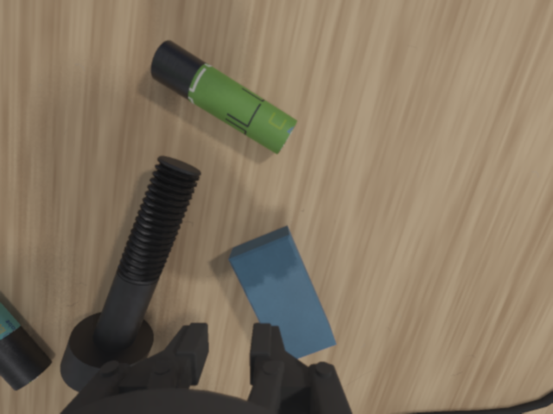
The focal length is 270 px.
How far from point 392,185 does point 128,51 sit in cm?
14.6

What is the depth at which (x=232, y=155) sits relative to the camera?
13.6 centimetres

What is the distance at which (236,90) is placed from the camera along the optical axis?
114 mm

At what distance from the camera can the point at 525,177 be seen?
14.1 centimetres

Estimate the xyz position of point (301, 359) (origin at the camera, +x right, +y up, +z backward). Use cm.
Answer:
(1.6, -9.3, -16.3)

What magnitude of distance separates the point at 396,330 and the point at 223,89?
0.163 m

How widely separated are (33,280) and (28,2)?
13.9 cm

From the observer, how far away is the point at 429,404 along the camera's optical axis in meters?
0.171

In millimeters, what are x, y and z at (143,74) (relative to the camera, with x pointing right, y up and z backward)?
(-64, 64, -127)

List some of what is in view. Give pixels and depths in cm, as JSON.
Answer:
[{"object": "battery", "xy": [221, 96], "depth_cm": 11.3}, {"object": "block", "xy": [282, 291], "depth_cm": 13.2}, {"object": "bolt", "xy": [133, 279], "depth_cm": 11.9}]

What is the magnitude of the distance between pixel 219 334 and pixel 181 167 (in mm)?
103

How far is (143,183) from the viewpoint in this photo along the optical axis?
5.44 inches

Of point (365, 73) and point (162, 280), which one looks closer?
point (365, 73)

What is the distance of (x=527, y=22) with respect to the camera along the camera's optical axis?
0.411 feet

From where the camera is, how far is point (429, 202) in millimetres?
143

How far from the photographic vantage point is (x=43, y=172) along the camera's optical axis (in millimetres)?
136
